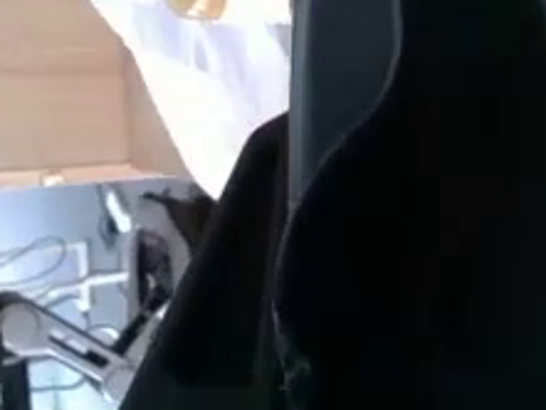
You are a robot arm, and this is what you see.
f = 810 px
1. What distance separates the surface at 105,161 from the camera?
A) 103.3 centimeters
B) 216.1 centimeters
A
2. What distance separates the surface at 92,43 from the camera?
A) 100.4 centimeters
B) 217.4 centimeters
A
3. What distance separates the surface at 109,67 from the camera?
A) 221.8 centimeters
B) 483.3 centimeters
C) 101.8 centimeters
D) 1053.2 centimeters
C
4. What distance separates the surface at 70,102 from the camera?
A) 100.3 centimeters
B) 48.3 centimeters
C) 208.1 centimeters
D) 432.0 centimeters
A
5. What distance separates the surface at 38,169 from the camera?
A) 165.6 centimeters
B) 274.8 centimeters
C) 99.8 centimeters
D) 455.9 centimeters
C
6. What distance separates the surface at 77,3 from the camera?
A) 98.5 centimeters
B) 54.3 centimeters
A
